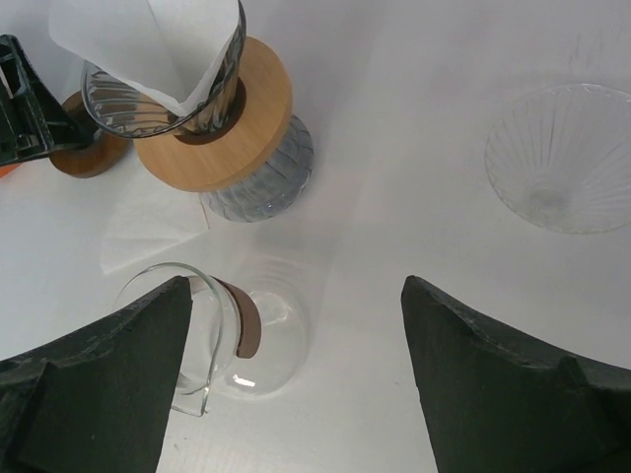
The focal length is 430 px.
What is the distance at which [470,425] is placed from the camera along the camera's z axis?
9.2 centimetres

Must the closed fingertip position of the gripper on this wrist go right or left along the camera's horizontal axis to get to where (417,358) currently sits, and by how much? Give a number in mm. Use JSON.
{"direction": "right", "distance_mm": 38}

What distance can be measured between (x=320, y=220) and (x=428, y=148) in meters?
0.107

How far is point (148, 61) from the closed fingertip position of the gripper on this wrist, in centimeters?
19.5

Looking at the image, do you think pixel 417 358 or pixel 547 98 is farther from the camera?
pixel 547 98

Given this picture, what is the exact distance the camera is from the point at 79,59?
502 mm

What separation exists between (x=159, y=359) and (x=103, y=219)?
36.0cm

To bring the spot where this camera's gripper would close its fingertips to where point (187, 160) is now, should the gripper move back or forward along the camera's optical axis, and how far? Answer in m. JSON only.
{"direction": "forward", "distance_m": 0.133}

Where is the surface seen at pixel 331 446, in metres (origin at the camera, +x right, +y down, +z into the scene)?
(0.011, 0.154, 0.310)

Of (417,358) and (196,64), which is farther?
(196,64)

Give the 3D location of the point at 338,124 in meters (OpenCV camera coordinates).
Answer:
(0.020, -0.101, 0.383)

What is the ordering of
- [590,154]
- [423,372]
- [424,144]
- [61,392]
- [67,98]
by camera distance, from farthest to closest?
[67,98] → [424,144] → [590,154] → [423,372] → [61,392]

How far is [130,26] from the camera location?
25.0 cm

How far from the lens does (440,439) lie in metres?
0.110

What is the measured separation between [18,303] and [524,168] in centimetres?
48.0

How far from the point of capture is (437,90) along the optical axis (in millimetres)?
368

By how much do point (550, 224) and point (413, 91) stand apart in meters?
0.158

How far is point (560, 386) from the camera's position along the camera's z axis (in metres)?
0.061

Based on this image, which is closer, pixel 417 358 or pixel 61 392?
pixel 61 392

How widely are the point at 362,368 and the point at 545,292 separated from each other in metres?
0.141

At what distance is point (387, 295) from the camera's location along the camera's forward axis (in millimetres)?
330

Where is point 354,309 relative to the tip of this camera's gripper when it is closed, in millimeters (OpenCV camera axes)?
(37, 40, 184)

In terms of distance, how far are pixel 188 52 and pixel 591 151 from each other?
268mm

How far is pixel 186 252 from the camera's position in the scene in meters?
0.387

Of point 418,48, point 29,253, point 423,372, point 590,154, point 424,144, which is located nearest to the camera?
point 423,372

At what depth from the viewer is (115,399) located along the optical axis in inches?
3.33

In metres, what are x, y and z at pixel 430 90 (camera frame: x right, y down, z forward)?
(0.099, -0.127, 0.370)
